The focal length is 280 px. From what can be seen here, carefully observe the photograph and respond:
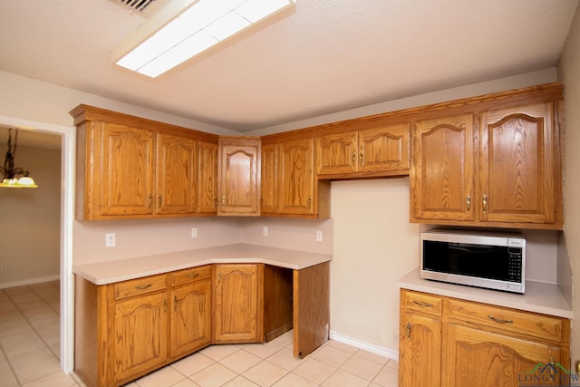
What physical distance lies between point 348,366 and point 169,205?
2.20 metres

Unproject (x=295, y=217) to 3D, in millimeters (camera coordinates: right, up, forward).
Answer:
(63, -260, 3023)

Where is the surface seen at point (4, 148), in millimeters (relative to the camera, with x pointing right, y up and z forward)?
(-4605, 730, 4578)

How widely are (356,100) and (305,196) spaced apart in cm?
103

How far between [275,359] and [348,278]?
3.36ft

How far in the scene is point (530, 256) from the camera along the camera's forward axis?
1999 millimetres

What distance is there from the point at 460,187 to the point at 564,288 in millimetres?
818

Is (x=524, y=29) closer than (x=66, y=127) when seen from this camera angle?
Yes

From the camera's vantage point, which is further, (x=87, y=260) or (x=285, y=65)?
(x=87, y=260)

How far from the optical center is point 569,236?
151 centimetres

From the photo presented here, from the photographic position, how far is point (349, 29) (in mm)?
1543

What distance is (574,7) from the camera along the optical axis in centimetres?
134

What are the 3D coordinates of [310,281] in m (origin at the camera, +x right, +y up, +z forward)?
(0.20, -0.85, 2.75)

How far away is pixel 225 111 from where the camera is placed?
2.97m

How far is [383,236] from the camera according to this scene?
8.80 ft

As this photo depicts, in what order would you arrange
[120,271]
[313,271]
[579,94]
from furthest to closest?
[313,271]
[120,271]
[579,94]

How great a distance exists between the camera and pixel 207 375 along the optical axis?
2.33m

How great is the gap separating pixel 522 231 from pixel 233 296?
8.11ft

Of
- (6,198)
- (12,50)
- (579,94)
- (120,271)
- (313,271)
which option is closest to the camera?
(579,94)

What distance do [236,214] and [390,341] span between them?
1994 mm

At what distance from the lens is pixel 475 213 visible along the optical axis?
1930 millimetres

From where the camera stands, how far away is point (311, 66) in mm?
1970

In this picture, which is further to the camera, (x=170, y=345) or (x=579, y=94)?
(x=170, y=345)
